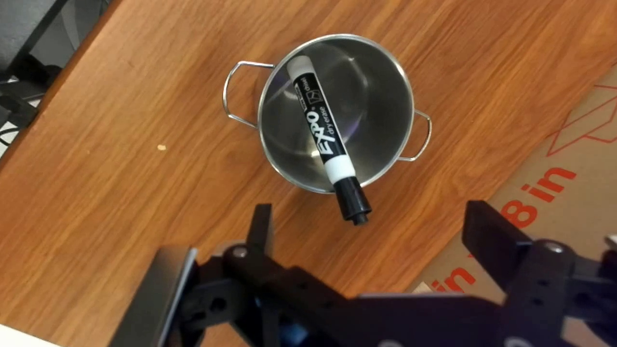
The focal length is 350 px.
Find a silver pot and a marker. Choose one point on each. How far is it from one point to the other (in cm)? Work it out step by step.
Silver pot: pixel (363, 78), depth ≈ 26.3 cm
Marker: pixel (354, 205), depth ≈ 21.4 cm
Difference in the image plane ≈ 9.1 cm
Depth difference = 26.3 − 21.4 = 4.9 cm
Straight-line distance = √(difference in the image plane² + depth difference²) = √(9.1² + 4.9²) = 10.3 cm
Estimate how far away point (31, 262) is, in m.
0.266
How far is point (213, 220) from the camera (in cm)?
29.0
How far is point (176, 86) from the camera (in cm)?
25.0
